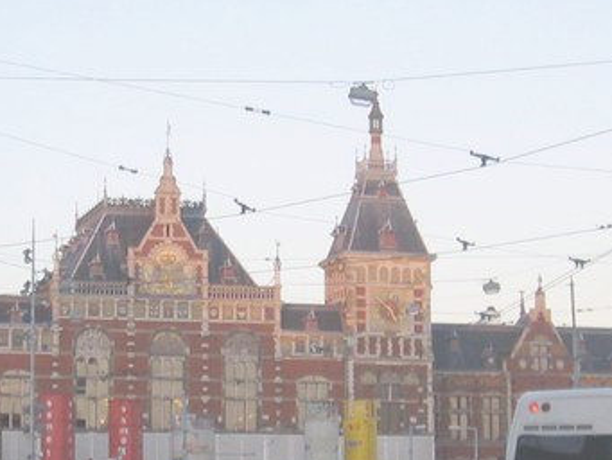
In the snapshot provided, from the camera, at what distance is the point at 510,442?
21246mm

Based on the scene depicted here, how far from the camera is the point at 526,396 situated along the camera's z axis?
70.1ft

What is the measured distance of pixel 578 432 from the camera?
2113cm

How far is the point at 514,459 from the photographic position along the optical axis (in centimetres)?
2129
